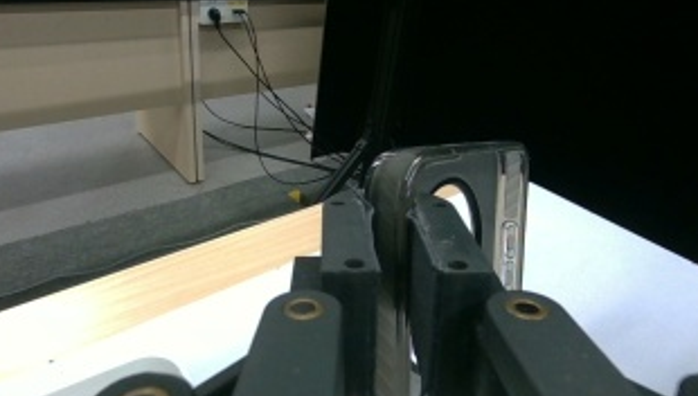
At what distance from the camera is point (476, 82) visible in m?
1.331

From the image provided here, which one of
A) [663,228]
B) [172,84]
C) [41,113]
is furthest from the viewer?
[172,84]

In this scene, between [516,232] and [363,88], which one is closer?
[516,232]

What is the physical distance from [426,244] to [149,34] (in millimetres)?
1611

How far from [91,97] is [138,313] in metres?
1.264

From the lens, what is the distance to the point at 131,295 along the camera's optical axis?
0.454 meters

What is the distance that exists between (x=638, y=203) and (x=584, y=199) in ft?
0.401

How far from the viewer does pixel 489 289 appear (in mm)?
77

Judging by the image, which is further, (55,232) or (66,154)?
(66,154)

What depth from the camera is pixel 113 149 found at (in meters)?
2.006

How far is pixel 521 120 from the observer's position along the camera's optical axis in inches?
49.55

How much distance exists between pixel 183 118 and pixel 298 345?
5.860ft

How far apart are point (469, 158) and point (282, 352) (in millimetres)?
74

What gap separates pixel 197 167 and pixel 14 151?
780 millimetres

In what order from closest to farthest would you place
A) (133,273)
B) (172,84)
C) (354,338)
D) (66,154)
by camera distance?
(354,338)
(133,273)
(172,84)
(66,154)

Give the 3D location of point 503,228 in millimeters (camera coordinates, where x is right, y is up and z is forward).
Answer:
(44, -9, 139)

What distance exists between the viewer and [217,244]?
0.530 m

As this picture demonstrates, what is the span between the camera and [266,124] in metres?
2.279

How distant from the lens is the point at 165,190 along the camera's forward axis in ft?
5.841

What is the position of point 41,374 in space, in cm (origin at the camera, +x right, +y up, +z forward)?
(-22.4, -12.9, 35.1)

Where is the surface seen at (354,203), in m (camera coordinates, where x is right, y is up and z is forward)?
(0.001, -0.001, 0.110)

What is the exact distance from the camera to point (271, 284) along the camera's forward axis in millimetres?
455

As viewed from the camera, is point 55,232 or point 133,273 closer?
point 133,273
